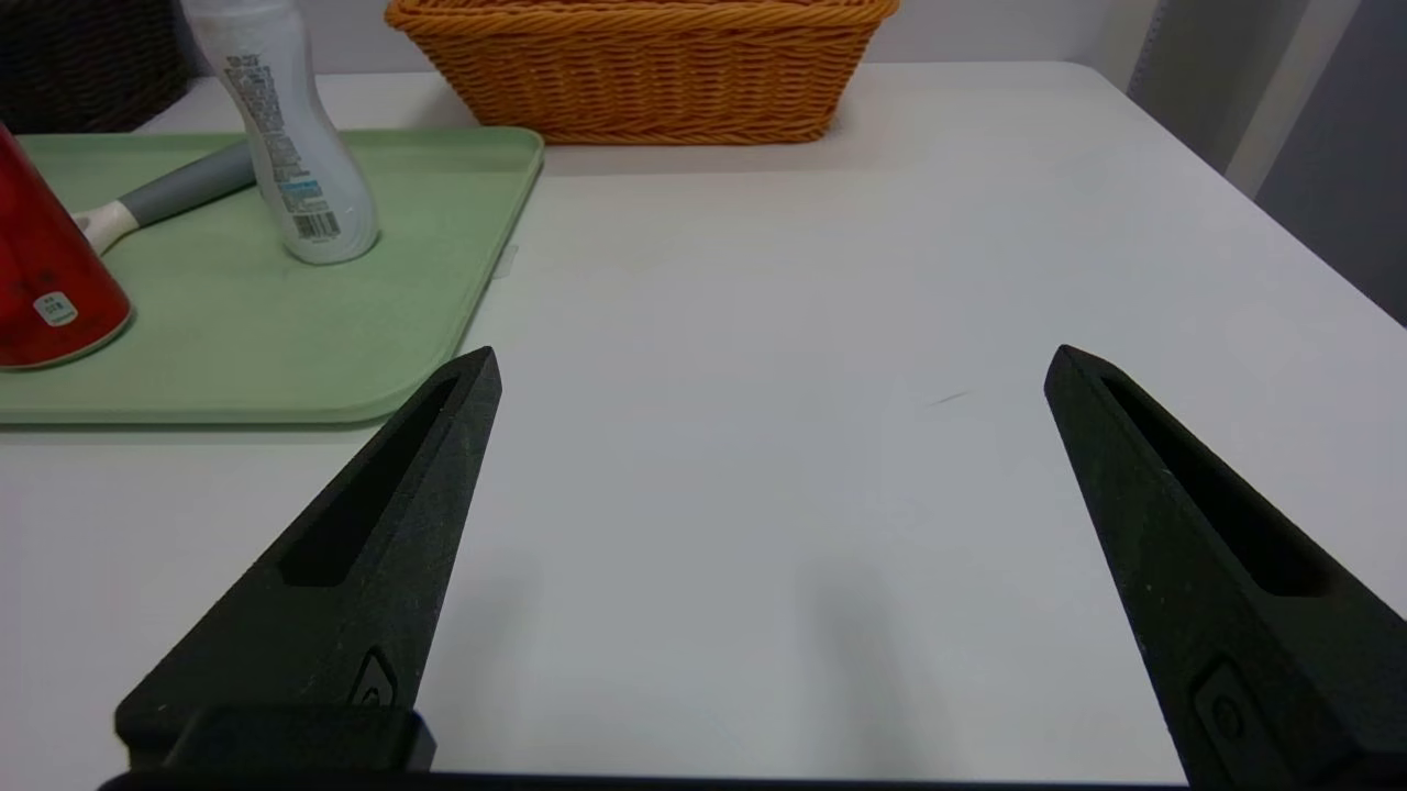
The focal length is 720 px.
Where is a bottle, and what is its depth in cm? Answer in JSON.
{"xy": [291, 133], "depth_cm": 31.3}
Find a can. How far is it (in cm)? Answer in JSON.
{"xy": [45, 287], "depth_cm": 28.1}
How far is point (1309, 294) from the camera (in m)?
0.317
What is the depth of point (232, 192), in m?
0.419
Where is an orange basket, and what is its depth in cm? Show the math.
Position in the image: (643, 71)
Edges: (440, 73), (853, 73)
Apparent size = 853 - 440 = 413 px
Real size ≈ 24.4 cm
Distance from the camera = focal length × real size / apparent size = 720 × 24.4 / 413 = 42.5 cm
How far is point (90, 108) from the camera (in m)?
0.474
